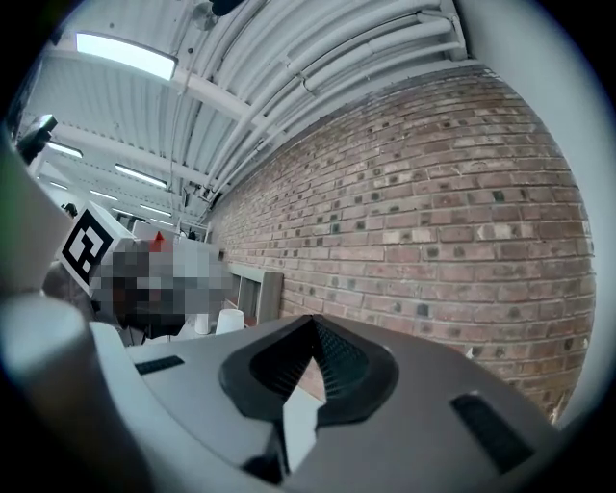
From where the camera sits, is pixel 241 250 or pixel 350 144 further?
pixel 241 250

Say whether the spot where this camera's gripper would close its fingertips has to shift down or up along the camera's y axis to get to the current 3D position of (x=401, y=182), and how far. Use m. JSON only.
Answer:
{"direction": "up", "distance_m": 0.296}

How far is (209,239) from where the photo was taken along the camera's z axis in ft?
7.867

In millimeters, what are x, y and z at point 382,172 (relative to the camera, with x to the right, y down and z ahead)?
(296, -308, 541)

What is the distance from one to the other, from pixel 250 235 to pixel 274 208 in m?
0.362

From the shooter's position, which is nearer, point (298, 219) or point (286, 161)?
point (298, 219)

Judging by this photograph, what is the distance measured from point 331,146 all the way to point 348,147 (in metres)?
0.140

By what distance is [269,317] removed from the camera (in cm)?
71.4

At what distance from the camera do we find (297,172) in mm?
944

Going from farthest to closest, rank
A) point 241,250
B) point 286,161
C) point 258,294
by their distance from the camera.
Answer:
point 241,250
point 286,161
point 258,294

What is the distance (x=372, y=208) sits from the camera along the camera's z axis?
21.51 inches

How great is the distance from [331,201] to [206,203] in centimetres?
335.1

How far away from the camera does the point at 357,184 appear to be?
0.613 metres

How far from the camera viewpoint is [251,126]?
1089 millimetres

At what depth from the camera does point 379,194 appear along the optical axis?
534 millimetres

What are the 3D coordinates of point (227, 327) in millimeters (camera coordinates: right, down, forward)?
(-381, 371, 554)

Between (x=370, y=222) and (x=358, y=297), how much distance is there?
0.286 m

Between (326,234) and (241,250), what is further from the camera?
(241,250)

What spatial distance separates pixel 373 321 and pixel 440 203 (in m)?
0.458

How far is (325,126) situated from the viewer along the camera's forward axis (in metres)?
0.873

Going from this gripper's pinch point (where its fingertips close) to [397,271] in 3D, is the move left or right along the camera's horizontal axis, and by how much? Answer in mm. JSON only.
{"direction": "right", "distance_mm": 291}

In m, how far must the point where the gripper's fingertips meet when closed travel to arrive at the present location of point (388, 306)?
0.443

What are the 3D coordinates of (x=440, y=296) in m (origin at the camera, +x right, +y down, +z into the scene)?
(0.379, 0.149, 0.336)

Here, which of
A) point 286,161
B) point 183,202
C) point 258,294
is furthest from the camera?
point 183,202

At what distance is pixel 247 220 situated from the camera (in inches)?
52.39

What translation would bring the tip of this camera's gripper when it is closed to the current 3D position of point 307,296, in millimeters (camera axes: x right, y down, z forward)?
(-15, 184, 558)

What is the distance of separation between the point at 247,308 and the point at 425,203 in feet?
3.542
